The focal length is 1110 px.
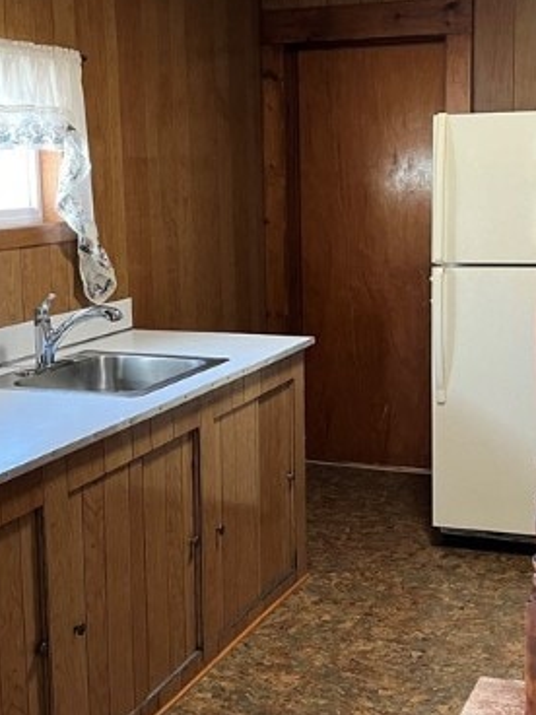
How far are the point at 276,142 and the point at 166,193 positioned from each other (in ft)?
3.36

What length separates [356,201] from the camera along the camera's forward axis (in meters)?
5.06

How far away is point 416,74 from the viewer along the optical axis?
485 cm

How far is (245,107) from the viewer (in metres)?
4.86

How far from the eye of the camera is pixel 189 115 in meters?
4.34

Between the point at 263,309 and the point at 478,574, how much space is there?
1745 mm

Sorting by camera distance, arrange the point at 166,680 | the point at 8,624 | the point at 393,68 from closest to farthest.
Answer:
the point at 8,624
the point at 166,680
the point at 393,68

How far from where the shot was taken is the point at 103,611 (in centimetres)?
268

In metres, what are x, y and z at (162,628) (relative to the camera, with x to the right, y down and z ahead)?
(-0.28, 0.73, 2.98)

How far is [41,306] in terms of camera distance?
339 cm

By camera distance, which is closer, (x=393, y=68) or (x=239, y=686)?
(x=239, y=686)

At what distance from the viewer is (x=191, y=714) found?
2.98m

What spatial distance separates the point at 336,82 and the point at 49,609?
127 inches

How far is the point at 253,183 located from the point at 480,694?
3.88m

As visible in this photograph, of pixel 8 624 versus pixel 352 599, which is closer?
pixel 8 624

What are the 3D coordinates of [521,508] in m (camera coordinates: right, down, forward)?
(0.94, 0.56, 4.08)

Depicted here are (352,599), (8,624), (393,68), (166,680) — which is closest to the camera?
(8,624)

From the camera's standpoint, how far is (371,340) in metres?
5.11

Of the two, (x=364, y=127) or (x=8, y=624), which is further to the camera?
(x=364, y=127)

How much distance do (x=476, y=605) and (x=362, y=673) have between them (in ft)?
2.10

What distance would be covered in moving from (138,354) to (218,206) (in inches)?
50.1

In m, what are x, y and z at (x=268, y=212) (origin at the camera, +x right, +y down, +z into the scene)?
(0.01, -0.67, 5.11)

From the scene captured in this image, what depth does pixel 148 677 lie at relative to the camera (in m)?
2.92
